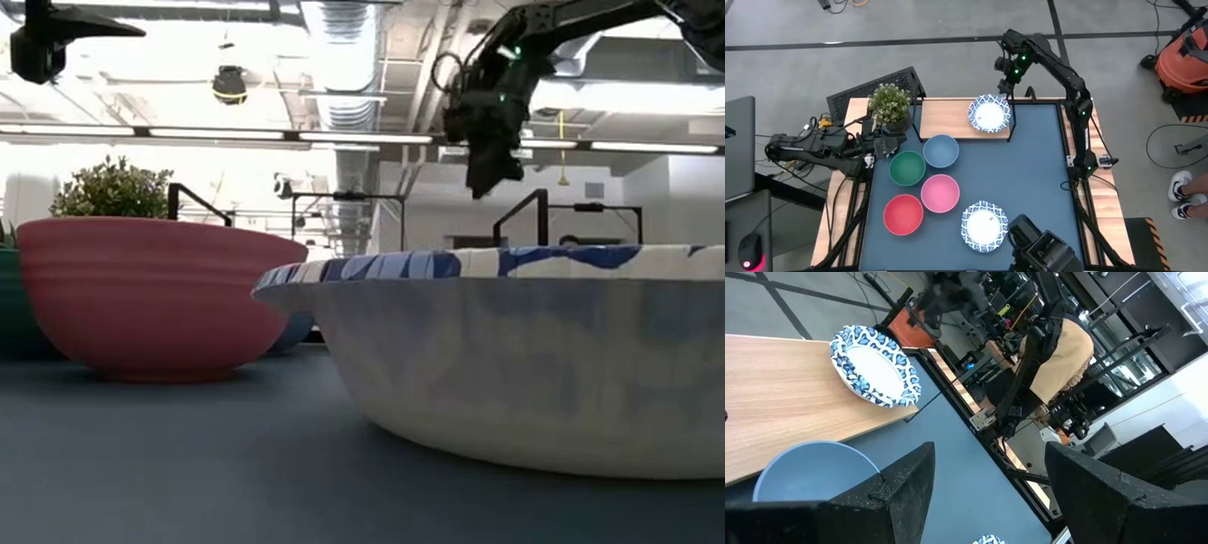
Q: Move the end effector until it points at the blue bowl seen at <811, 472> — how far in each direction, sideways and vertical in inches?
A: Left: 8.6 inches / down: 5.2 inches.
Q: What's the approach-axis offset to the blue bowl seen at <811, 472> from the fingertips in inches?
A: Around 6.9 inches.
